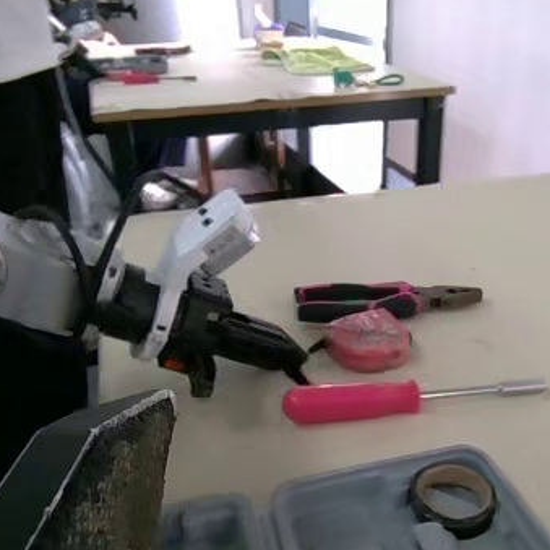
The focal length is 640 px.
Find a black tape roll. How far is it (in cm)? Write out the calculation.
Position in the image: (468, 526)
Edge pixels: (415, 478), (491, 517)
Span in pixels = √((491 - 415)² + (517 - 478)²) = 85 px
True span ≈ 4.3 cm
Depth = focal length × true span / span in pixels = 640 × 4.3 / 85 = 32.4 cm
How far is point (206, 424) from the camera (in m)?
0.388
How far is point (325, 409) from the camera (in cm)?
38.8
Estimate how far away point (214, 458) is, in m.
0.361
